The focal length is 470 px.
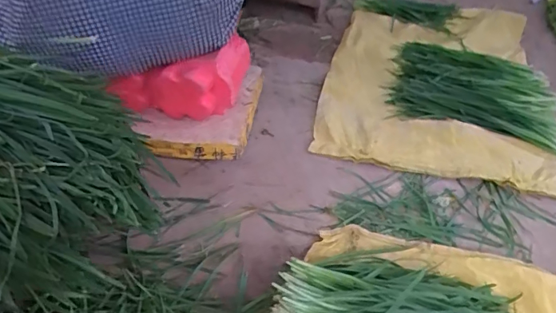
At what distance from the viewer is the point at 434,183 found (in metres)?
0.972

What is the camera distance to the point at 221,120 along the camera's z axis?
0.989 meters

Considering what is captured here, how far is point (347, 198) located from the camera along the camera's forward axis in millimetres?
926

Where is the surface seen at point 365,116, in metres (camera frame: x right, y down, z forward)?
(0.212, -0.096, 1.123)

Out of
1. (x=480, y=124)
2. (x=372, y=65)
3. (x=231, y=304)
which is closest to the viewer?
(x=231, y=304)

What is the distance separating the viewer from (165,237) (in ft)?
2.681

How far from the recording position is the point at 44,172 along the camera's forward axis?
0.547m

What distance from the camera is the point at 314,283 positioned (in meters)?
0.667

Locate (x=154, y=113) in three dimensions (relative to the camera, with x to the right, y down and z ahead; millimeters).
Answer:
(-253, -88, 960)

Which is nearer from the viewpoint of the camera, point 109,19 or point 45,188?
point 45,188

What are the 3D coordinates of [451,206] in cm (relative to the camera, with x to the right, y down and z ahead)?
(34.4, 9.9, 91.7)

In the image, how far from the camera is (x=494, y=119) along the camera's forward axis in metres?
1.120

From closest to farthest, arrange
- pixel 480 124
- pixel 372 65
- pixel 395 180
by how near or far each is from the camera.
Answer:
1. pixel 395 180
2. pixel 480 124
3. pixel 372 65

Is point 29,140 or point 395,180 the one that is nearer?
point 29,140

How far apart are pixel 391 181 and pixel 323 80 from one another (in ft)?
1.294

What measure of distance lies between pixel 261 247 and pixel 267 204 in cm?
10.1

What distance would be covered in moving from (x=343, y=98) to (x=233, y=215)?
47.0 centimetres

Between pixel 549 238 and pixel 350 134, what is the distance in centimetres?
44.8

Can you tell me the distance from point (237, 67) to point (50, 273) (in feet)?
1.962

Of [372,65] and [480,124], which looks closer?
[480,124]

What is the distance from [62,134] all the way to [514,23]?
4.661 ft

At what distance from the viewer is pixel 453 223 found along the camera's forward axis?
0.889 m

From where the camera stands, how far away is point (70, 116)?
58.2 cm
